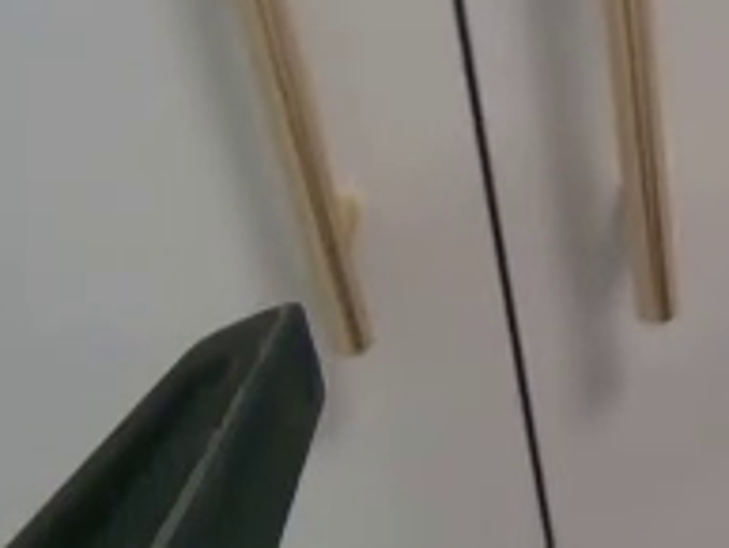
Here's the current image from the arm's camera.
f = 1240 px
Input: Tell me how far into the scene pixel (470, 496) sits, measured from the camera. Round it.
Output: Maybe 0.37m.
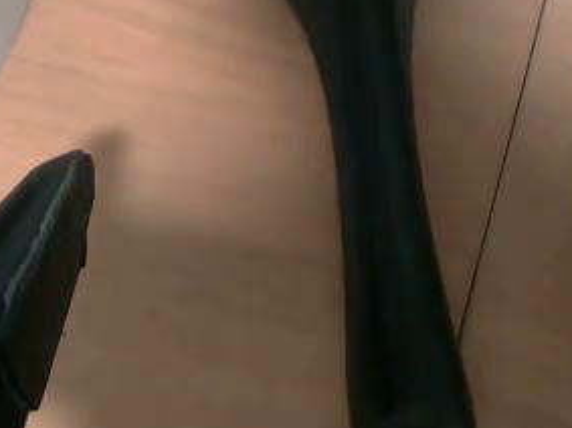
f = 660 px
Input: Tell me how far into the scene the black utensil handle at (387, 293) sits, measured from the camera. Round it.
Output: Maybe 0.14m.
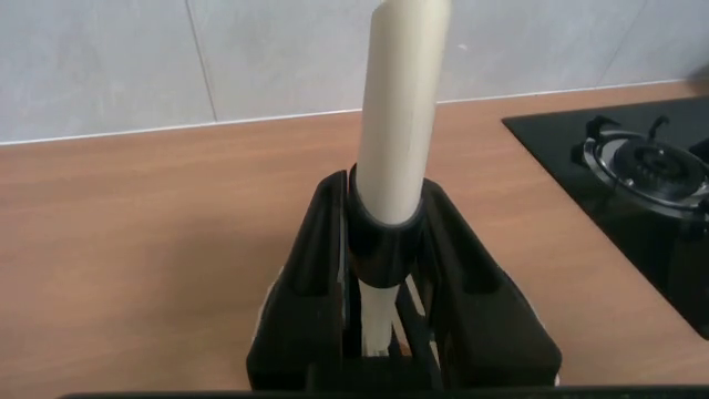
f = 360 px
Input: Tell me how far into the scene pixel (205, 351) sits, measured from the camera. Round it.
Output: Maybe 0.34m.
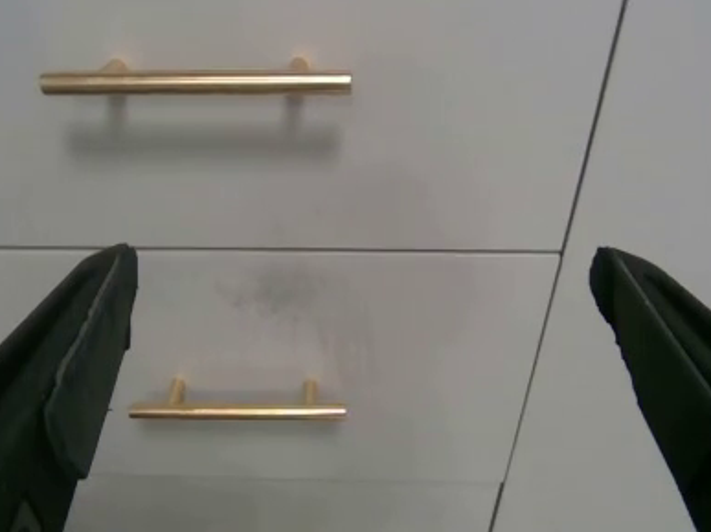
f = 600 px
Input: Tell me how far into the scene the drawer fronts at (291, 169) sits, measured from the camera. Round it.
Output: Maybe 0.35m.
